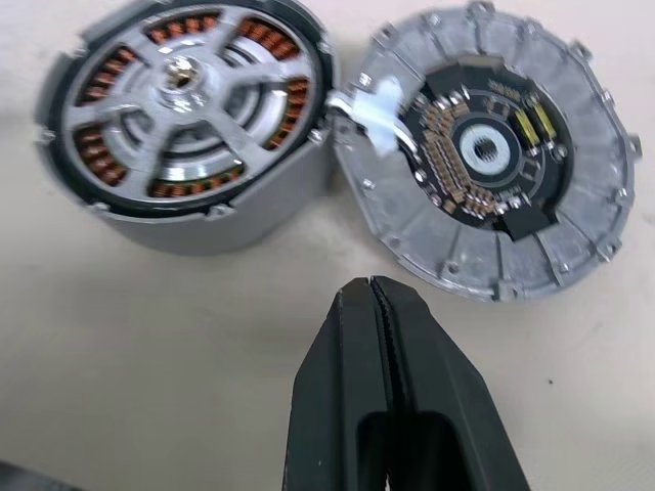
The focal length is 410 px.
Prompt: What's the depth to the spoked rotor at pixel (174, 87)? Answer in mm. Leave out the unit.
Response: 125

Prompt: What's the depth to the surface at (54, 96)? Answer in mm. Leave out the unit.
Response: 130

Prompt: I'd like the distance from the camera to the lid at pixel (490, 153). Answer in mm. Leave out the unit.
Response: 120

